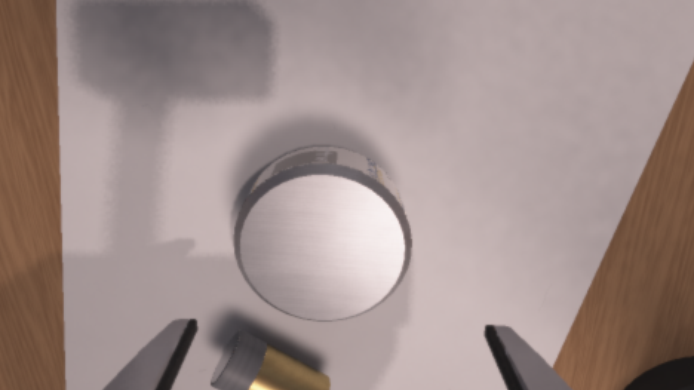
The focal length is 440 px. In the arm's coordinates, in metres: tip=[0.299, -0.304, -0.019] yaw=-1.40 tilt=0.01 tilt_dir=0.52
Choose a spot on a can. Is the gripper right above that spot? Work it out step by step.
Can: at (324, 235)
Where the gripper would land: (341, 230)
Error right in the picture: about -0.009 m
Error up in the picture: about -0.003 m
Picture right, in the arm's axes = (cos(yaw), sin(yaw)) = (cos(-1.40), sin(-1.40)) = (0.170, -0.985)
Picture up, in the arm's axes = (-sin(yaw), cos(yaw)) = (0.985, 0.170)
Move = error right * picture right + error up * picture up = -0.009 * (0.170, -0.985) + (-0.003) * (0.985, 0.170) = (-0.004, 0.008) m
New position = tip + move = (0.299, -0.304) + (-0.004, 0.008) = (0.295, -0.296) m
Length of the move = sqrt((-0.004)^2 + 0.008^2) = 0.009 m
Lined up (within 0.02 m)? 0.009 < 0.02, so yes
